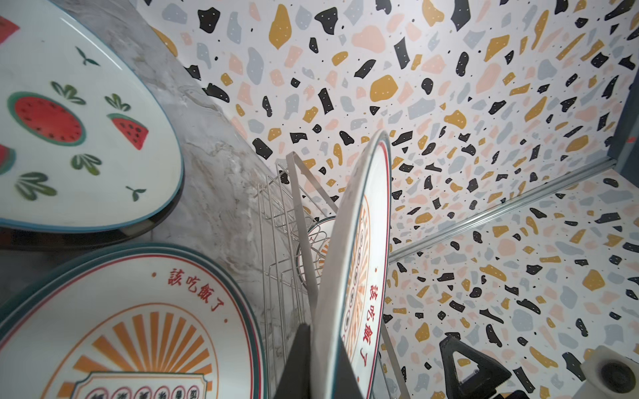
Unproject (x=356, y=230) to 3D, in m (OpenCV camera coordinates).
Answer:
(0.015, 0.007, 0.083)

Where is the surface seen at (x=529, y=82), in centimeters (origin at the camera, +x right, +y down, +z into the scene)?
(54.4, -30.4, 57.0)

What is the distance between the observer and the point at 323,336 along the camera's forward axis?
7.0cm

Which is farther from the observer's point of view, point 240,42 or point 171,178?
point 240,42

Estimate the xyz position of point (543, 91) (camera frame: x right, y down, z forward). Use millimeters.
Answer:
(603, -294, 591)

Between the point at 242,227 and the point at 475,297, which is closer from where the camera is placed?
the point at 242,227

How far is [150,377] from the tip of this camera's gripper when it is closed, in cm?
14.1

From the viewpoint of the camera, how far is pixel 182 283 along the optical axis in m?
0.20

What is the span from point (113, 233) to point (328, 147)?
510 mm

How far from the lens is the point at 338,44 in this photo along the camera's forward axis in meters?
0.46

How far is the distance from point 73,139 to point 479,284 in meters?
1.03

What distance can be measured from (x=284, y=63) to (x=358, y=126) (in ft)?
0.75

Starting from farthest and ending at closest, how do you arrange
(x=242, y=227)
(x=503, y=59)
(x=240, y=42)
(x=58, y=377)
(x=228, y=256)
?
(x=503, y=59)
(x=240, y=42)
(x=242, y=227)
(x=228, y=256)
(x=58, y=377)

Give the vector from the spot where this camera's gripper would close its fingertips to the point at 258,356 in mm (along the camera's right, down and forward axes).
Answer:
(-58, 91, 138)

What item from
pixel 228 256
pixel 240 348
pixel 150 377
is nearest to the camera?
pixel 150 377

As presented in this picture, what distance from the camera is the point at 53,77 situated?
0.610 feet

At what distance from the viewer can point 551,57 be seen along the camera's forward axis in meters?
0.54

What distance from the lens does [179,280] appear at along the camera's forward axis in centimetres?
19.8

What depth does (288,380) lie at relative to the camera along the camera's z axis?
0.213 feet

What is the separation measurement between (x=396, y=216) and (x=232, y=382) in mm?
739

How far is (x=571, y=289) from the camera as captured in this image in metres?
0.68

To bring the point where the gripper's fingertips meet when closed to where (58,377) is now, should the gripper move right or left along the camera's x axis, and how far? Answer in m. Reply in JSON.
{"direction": "left", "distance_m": 0.135}

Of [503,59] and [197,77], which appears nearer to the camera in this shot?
[197,77]

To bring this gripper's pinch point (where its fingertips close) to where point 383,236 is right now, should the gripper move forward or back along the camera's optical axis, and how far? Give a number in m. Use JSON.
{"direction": "forward", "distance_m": 0.109}

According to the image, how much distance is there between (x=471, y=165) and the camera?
718 mm

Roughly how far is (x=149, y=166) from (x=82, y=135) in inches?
2.08

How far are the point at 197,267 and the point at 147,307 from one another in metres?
0.05
